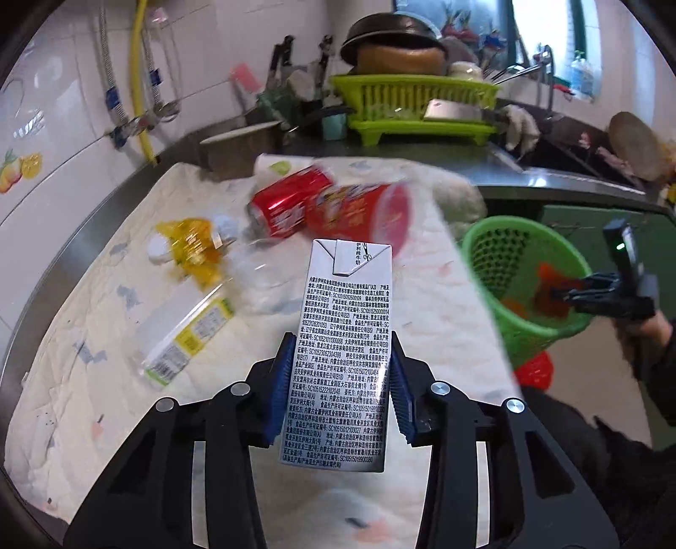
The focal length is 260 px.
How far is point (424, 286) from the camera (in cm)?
24.3
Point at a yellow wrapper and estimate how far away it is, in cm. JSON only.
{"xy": [192, 249], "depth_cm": 22.5}
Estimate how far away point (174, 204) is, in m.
0.45
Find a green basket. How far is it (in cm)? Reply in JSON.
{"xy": [486, 240], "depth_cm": 43.9}
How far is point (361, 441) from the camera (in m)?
0.09
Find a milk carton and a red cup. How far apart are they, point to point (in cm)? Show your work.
Milk carton: at (344, 350), depth ≈ 10.4 cm
Red cup: at (367, 211), depth ≈ 22.7 cm
Offset in the image plane ≈ 9.0 cm
Depth offset = 22.7 - 10.4 = 12.3 cm
Straight-line distance = sqrt(offset in the image plane^2 + depth offset^2) = sqrt(9.0^2 + 12.3^2) = 15.2 cm
